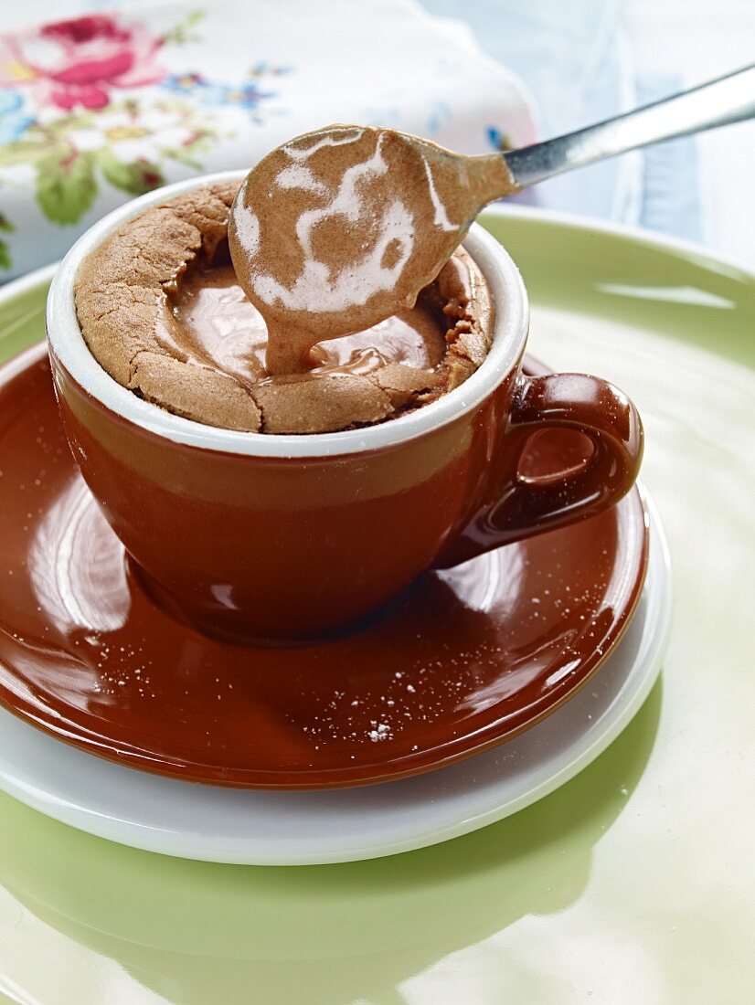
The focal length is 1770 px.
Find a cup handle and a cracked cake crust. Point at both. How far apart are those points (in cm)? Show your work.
Cup handle: pixel (568, 489), depth ~ 26.9 cm
Cracked cake crust: pixel (217, 393), depth ~ 24.4 cm
Gap across the image ~ 5.3 cm
Depth gap = 26.9 - 24.4 = 2.5 cm
Straight-line distance = sqrt(gap across the image**2 + depth gap**2) = sqrt(5.3**2 + 2.5**2) = 5.9 cm
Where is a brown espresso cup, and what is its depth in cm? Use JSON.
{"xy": [333, 488], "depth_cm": 24.0}
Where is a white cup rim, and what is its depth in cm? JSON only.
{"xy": [284, 444], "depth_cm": 23.5}
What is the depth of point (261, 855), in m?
0.232
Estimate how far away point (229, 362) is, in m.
0.255
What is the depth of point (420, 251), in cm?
24.9
